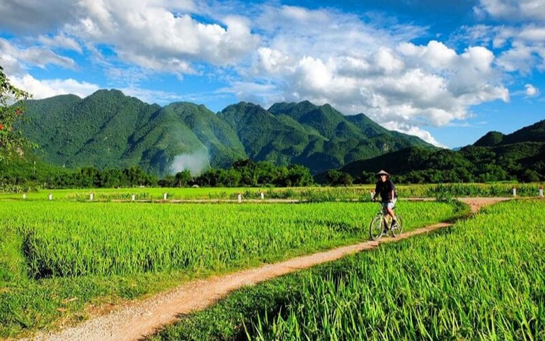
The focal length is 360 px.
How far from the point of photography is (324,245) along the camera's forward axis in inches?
467

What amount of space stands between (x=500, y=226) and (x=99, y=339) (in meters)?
10.6

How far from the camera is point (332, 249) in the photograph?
456 inches

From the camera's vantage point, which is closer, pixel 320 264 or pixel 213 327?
pixel 213 327

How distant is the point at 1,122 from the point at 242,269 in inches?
245

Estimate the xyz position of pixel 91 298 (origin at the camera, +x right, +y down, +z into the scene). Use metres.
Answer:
(-3.53, 2.49, 6.98)

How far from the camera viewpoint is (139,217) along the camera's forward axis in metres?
17.8

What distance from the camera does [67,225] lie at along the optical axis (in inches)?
571

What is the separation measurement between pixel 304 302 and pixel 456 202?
83.8 ft

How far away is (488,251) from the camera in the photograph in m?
6.58

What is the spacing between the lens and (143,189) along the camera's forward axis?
65.4 metres

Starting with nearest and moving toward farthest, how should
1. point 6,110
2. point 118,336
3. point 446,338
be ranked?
1. point 446,338
2. point 118,336
3. point 6,110

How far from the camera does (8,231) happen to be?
44.1 ft

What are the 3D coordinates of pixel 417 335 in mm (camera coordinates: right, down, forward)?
(1426, 1619, 3504)

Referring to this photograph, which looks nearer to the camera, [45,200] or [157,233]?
[157,233]

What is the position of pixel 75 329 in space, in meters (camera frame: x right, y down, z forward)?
(-3.19, 2.56, 5.78)

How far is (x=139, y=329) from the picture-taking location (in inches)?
225

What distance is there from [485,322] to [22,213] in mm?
23680

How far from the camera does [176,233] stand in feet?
39.6

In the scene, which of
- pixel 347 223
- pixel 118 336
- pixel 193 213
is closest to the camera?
pixel 118 336

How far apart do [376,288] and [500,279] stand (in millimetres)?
1610

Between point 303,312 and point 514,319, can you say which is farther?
point 303,312

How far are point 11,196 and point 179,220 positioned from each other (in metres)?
46.8
